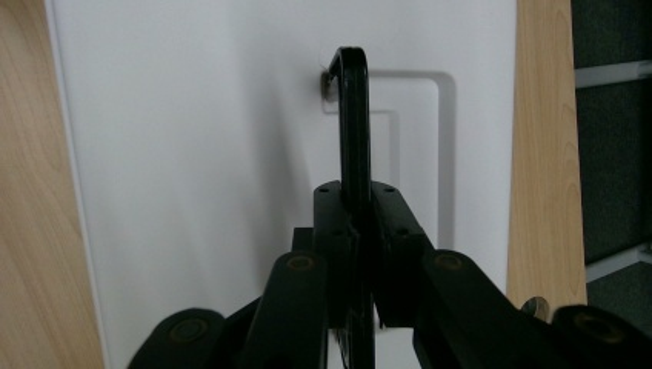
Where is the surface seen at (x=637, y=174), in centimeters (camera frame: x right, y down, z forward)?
(128.0, -4.5, 135.7)

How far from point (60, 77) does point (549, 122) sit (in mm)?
433

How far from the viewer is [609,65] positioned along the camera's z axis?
1212mm

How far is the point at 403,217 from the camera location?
86 millimetres

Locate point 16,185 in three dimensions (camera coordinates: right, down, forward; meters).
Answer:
(-0.206, 0.000, 0.221)

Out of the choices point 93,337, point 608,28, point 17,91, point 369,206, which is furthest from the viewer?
point 608,28

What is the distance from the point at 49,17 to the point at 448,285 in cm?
27.0

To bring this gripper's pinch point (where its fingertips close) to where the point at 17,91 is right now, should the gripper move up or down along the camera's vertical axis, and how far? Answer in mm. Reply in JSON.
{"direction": "up", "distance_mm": 69}

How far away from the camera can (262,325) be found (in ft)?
0.180

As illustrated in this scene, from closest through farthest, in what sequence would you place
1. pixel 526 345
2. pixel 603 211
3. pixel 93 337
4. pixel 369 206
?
pixel 526 345
pixel 369 206
pixel 93 337
pixel 603 211

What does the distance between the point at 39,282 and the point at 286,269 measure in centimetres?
25.7

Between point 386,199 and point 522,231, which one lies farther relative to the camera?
point 522,231

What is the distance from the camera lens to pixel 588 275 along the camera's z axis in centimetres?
131.7

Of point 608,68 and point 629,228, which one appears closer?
point 608,68

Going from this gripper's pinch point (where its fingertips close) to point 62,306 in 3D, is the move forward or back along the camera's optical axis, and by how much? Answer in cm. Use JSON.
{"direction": "forward", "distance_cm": 12.7}

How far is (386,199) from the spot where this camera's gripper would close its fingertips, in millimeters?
18

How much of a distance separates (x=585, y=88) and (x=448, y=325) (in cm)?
152.7

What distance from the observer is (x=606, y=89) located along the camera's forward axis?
1.241m

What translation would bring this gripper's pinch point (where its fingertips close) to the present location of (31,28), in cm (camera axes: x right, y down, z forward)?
(-19.6, -10.8, 10.0)

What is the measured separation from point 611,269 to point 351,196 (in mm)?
1755

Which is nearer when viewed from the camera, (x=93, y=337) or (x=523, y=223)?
(x=93, y=337)

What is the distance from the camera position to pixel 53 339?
24.0 cm

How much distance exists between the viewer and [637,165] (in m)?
1.349

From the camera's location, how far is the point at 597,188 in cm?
130.4

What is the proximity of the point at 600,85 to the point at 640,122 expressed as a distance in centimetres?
28.3

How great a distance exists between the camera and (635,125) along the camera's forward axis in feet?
4.310

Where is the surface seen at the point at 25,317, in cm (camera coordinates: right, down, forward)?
(-21.0, 9.3, 23.3)
